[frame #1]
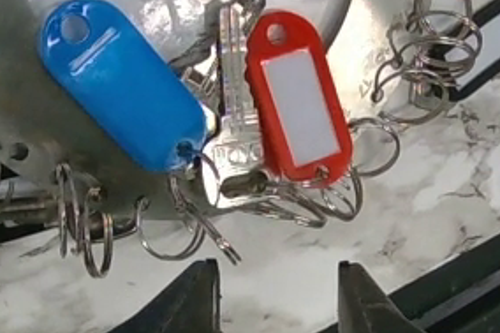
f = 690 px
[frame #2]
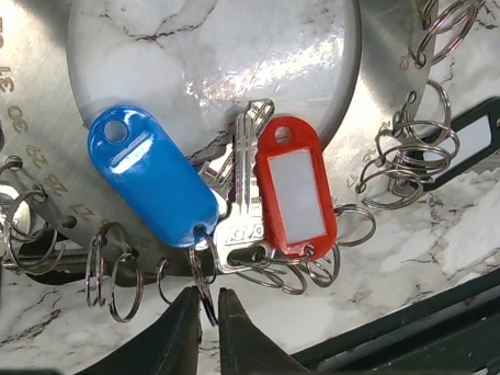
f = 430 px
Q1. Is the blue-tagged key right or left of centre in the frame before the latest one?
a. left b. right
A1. a.

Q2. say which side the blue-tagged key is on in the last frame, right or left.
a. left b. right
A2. a.

